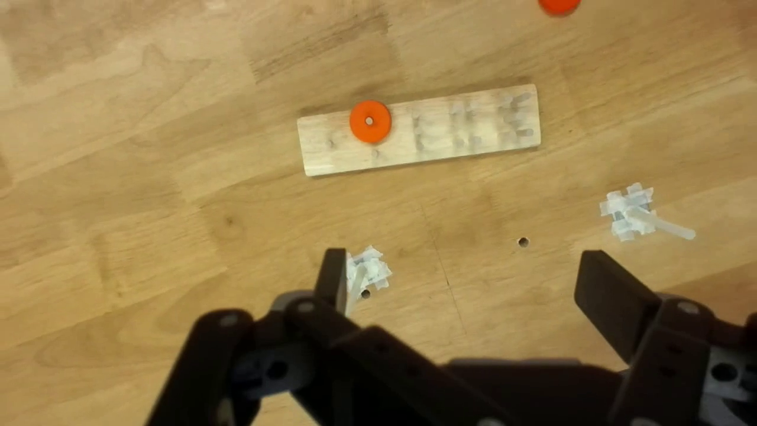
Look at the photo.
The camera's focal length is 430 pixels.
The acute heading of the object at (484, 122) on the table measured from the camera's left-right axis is 8 degrees.
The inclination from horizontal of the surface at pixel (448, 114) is 4 degrees.
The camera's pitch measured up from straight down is 8 degrees.
